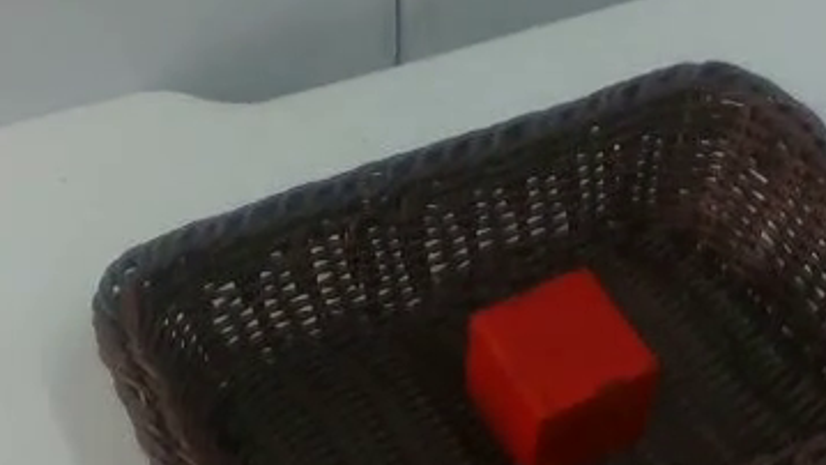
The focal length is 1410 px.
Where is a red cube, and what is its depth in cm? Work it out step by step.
Location: (560, 371)
Edges: (519, 294), (606, 456)
Size in pixels = √((606 − 519)² + (456 − 294)²) = 184 px
True size ≈ 6.8 cm
Distance = focal length × true size / size in pixels = 1410 × 6.8 / 184 = 52.1 cm
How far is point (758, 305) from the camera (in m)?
0.575
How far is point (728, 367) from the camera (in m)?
0.557
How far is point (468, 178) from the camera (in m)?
0.554
